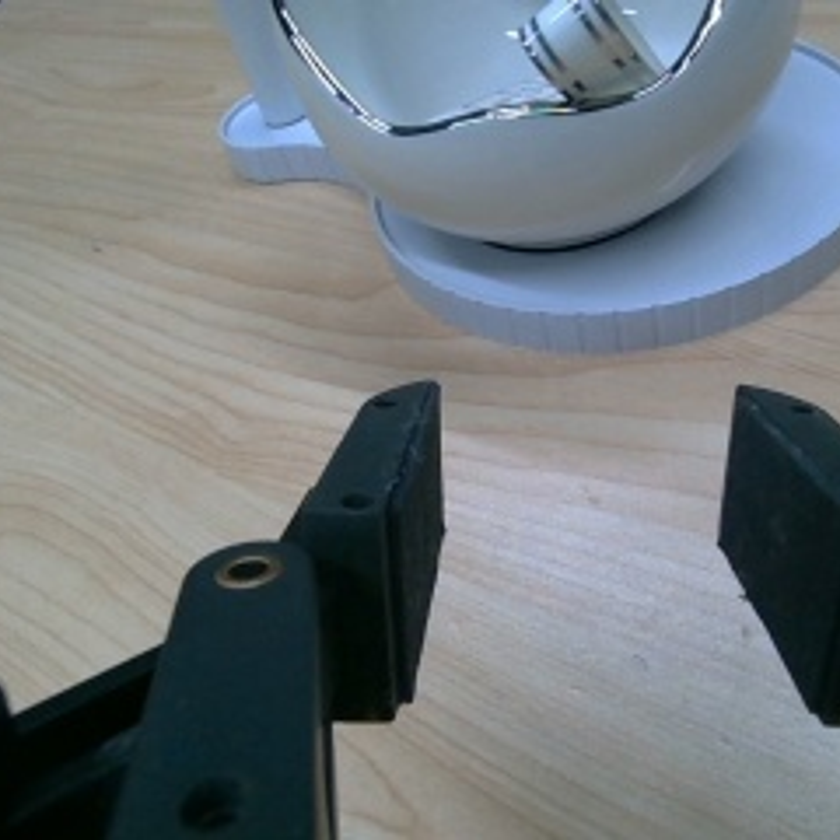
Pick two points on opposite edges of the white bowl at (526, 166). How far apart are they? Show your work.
Real size ≈ 10.9 cm
Edges: (313, 124), (750, 124)
Size in pixels = 750 - 313 = 437 px
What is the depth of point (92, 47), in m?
0.45
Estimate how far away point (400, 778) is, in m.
0.15
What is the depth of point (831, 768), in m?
0.14
